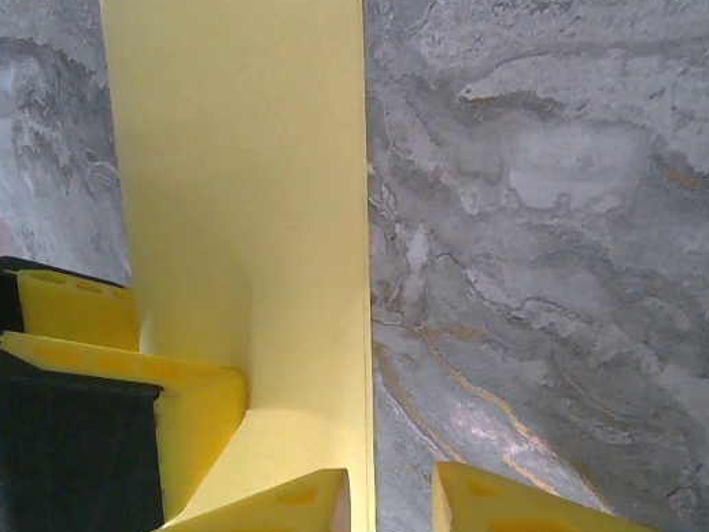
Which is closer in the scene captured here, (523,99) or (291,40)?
(523,99)

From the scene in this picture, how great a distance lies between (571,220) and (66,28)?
0.851 ft

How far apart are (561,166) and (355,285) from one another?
0.06 metres

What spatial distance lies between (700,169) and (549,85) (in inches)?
1.15

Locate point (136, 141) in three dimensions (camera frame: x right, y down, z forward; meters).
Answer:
(-0.075, -0.043, 0.191)

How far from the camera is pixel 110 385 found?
0.12 m

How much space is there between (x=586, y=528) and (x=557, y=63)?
2.90 inches

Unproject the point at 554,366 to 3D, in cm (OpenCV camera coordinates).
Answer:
(3.7, 1.9, 9.6)

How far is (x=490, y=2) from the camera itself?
0.10m

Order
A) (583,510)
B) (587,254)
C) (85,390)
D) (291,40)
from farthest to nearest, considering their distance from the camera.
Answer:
(291,40), (85,390), (587,254), (583,510)

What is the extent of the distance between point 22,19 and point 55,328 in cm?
21.5

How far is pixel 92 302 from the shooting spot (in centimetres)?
18.3

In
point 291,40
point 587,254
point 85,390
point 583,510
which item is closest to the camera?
point 583,510

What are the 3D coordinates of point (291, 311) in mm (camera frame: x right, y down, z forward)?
(-17, 13, 148)

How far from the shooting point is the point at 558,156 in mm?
92

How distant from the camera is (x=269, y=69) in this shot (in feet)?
0.47

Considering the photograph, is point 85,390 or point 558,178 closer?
point 558,178

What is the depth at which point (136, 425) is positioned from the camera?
12.3 cm

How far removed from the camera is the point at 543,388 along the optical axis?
0.10 metres

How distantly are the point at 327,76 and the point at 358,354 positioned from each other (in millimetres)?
69

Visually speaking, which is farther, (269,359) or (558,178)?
(269,359)

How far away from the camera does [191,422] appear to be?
0.13 metres

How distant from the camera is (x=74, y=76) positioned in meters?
0.26
